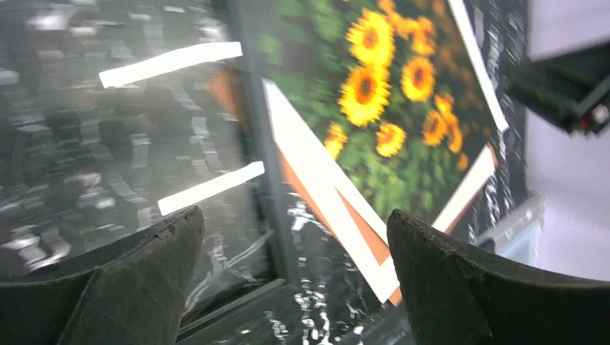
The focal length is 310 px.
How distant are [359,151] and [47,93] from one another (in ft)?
0.957

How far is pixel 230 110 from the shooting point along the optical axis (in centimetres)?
28.1

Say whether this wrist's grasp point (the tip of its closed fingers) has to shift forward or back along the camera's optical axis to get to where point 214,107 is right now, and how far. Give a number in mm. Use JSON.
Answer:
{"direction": "forward", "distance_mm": 124}

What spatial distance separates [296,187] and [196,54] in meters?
0.159

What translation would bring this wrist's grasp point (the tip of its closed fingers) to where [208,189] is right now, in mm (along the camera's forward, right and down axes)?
(136, -81, -5)

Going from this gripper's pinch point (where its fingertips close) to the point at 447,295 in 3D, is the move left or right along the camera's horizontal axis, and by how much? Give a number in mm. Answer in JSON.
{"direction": "right", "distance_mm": 45}

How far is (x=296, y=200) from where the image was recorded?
1.109 ft

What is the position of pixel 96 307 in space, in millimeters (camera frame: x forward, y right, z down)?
(71, -47, 31)

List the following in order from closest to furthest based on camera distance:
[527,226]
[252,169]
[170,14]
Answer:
[170,14] → [252,169] → [527,226]

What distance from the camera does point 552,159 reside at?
60.9 cm

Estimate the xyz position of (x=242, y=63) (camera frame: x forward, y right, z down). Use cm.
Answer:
(27.7, -5.1, -10.0)

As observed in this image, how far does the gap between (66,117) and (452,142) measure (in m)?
0.463

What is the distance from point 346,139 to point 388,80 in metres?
0.092

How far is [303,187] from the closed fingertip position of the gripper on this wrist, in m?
0.189

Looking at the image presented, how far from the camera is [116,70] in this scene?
231mm

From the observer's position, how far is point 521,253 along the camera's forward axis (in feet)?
2.183

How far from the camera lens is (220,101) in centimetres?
27.5

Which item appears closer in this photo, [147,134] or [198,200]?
[147,134]

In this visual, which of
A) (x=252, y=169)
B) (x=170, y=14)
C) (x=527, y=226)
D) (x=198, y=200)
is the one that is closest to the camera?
(x=170, y=14)

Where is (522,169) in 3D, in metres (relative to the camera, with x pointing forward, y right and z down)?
(0.597, 0.434, -0.011)

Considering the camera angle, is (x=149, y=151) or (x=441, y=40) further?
(x=441, y=40)

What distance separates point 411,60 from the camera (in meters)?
0.385

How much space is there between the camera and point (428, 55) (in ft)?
1.307

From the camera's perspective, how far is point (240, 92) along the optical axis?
28.2 centimetres

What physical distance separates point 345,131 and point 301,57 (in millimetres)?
95

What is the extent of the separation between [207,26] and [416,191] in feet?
1.096

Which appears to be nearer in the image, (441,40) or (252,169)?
(252,169)
